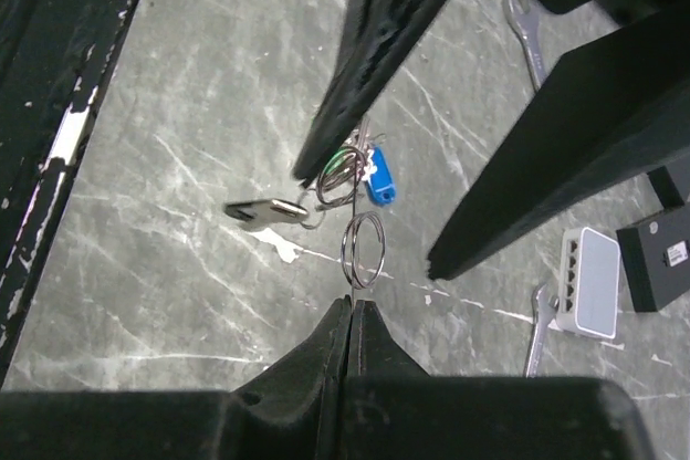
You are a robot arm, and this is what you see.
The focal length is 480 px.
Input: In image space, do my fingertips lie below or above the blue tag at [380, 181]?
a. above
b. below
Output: b
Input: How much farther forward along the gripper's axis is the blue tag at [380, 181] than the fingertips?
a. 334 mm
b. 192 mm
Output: b
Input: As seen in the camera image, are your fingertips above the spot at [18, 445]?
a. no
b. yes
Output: b
